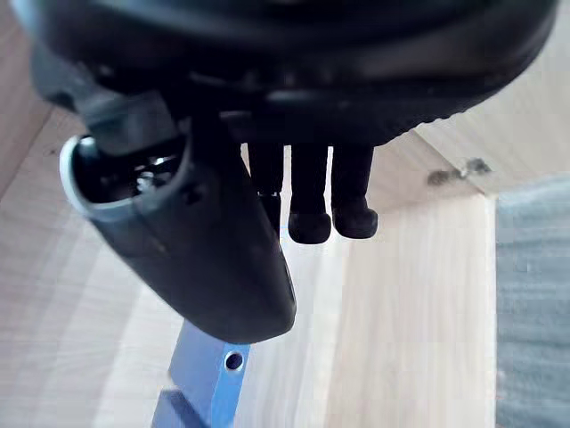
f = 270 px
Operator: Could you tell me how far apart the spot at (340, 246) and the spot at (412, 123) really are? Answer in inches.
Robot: around 20.2 inches
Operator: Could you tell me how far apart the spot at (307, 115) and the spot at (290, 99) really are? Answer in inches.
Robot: around 0.3 inches
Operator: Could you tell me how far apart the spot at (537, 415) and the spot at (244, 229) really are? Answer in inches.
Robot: around 25.3 inches
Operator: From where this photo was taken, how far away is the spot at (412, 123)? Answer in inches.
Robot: around 2.7 inches
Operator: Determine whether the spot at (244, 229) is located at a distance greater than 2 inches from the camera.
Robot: yes
